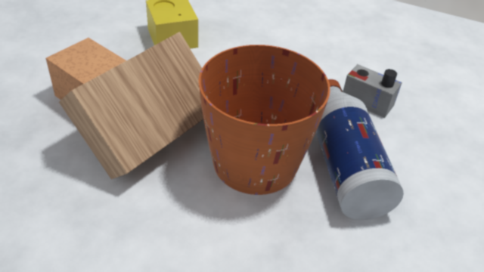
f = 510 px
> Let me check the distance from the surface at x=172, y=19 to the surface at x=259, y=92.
8.2 inches
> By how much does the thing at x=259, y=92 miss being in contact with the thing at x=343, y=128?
0.7 inches
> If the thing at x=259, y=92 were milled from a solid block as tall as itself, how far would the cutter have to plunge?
4.6 inches
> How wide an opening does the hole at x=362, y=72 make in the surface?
0.6 inches
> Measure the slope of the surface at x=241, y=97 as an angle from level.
81 degrees
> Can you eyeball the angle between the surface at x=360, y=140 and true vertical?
84 degrees
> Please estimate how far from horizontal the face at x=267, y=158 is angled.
82 degrees
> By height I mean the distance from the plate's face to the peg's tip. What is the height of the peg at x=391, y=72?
0.7 inches
